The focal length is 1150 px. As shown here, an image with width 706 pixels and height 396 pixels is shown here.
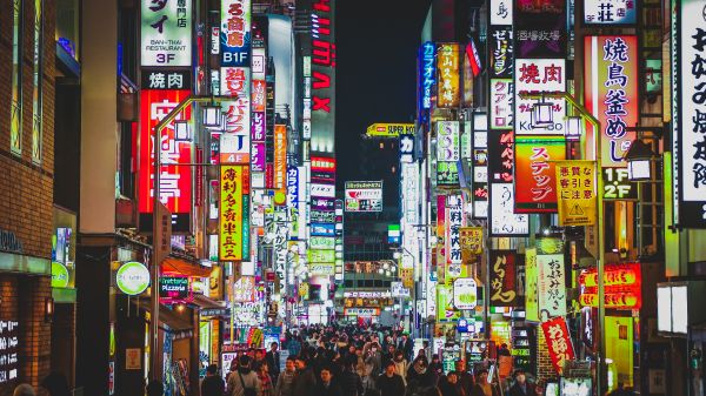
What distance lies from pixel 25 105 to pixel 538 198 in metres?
15.9

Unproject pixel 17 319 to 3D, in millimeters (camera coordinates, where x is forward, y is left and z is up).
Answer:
(18125, 5277, -1904)

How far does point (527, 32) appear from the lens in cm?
3169

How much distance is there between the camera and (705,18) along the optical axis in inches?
692

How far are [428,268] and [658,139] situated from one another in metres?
53.4

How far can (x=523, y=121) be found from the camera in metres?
30.9

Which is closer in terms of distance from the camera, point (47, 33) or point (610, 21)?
point (47, 33)

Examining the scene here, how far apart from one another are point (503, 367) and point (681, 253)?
12.8m

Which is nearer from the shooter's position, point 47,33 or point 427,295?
point 47,33

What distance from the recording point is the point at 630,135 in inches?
1041

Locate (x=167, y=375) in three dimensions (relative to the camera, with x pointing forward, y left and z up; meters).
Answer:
(30.52, 4.90, -4.70)

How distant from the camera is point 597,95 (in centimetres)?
2672

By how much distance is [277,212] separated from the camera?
73750 millimetres

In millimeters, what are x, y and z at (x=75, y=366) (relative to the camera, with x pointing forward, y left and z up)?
(25953, 6233, -3785)

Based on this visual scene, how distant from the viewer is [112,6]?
90.6ft

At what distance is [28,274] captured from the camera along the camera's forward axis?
58.4 feet

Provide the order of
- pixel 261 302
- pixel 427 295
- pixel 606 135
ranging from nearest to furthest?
pixel 606 135 → pixel 261 302 → pixel 427 295

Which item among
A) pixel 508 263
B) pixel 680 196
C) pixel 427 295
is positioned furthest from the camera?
pixel 427 295

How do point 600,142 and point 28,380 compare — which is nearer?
point 28,380

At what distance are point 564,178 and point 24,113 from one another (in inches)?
443

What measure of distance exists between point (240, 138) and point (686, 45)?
22.2m

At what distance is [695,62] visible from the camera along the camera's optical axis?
17391 millimetres

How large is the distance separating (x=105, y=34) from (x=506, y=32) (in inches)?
662
